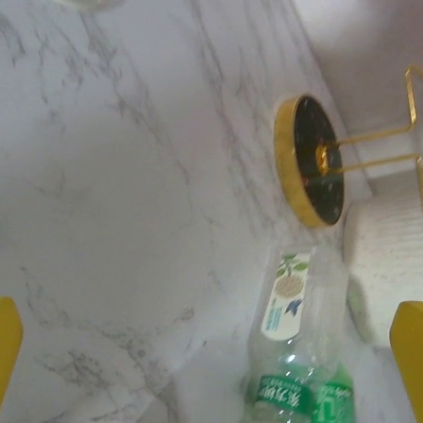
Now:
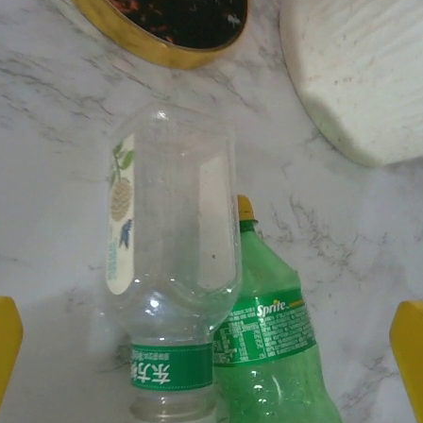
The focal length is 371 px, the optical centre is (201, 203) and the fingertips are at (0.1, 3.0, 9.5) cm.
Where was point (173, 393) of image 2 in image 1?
[298, 413]
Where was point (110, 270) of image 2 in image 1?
[269, 324]
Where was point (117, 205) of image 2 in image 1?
[286, 288]
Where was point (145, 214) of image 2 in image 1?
[309, 301]
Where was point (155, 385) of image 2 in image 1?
[287, 406]
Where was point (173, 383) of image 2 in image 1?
[300, 408]
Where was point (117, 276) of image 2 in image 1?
[278, 329]
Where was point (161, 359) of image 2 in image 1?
[295, 389]
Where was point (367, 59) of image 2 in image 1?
[401, 271]
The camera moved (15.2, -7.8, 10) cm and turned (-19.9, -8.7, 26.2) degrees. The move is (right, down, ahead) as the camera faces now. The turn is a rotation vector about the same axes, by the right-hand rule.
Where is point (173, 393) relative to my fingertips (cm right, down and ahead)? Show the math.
Match in image 1: (298, 413)
Lens distortion: small
With the camera's turn undone = (298, 413) rotated by (19.9, 8.7, -26.2) degrees = (400, 206)
Shift in x = 400 - 173 = 227 px
Pixels from centre = 400 - 201 = 199 px
Depth = (focal length × move right - pixels from centre × move ahead) / shift = (371 × 15.2 - 199 × 10) / 227 = (5639.2 - 1990) / 227 = 3649.2 / 227 = 16.1 cm
Right of the camera = (x - centre x) × depth / focal length = (173 - 201) × 16.1 / 371 = -1.2 cm
Down from the camera = (y - centre y) × depth / focal length = (393 - 203) × 16.1 / 371 = 8.2 cm
Offset = (right, down, depth) - fingertips = (-1.2, 8.2, 16.1) - (0.1, 3.0, 9.5) = (-1.3, 5.2, 6.6) cm
If I closed now, would that point be between the fingertips? no
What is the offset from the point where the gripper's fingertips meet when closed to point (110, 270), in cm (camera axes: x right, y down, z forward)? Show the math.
Match in image 1: (269, 324)
Lens distortion: small
With the camera's turn undone = (269, 324) rotated by (19.9, 8.7, -26.2) degrees = (343, 142)
Shift in x = 343 - 110 = 233 px
Pixels from centre = 343 - 201 = 142 px
Depth = (focal length × move right - pixels from centre × move ahead) / shift = (371 × 15.2 - 142 × 10) / 233 = (5639.2 - 1420) / 233 = 4219.2 / 233 = 18.1 cm
Right of the camera = (x - centre x) × depth / focal length = (110 - 201) × 18.1 / 371 = -4.4 cm
Down from the camera = (y - centre y) × depth / focal length = (270 - 203) × 18.1 / 371 = 3.3 cm
Offset = (right, down, depth) - fingertips = (-4.4, 3.3, 18.1) - (0.1, 3.0, 9.5) = (-4.5, 0.3, 8.6) cm
If I closed now, would that point be between the fingertips? no
